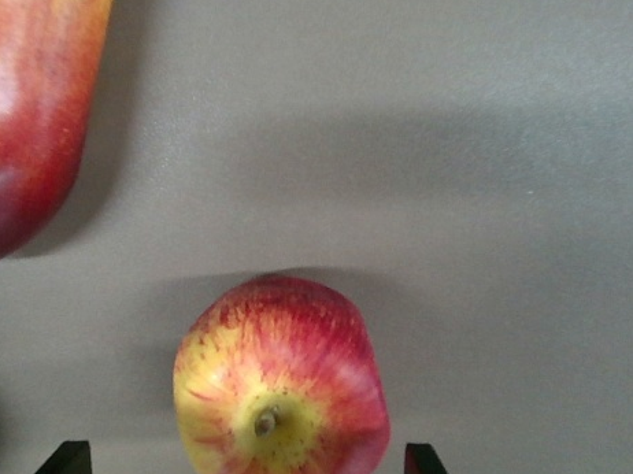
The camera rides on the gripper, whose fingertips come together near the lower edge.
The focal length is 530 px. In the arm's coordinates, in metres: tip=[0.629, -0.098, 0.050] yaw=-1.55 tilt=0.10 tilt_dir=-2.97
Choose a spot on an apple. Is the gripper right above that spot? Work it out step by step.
Apple: pixel (280, 393)
Where the gripper would land: (247, 472)
Gap right in the image ≈ 0.011 m
Gap up in the image ≈ 0.030 m
Image right, in the arm's axes = (cos(yaw), sin(yaw)) = (cos(-1.55), sin(-1.55)) = (0.021, -1.000)
Image up, in the arm's axes = (-sin(yaw), cos(yaw)) = (1.000, 0.021)
Move = gap right * image right + gap up * image up = 0.011 * (0.021, -1.000) + 0.030 * (1.000, 0.021) = (0.030, -0.010) m
Goal = tip + move = (0.629, -0.098) + (0.030, -0.010) = (0.659, -0.108) m
Distance to move = sqrt(0.030^2 + (-0.010)^2) = 0.032 m
Lined up (within 0.02 m)? 0.032 >= 0.02, so no
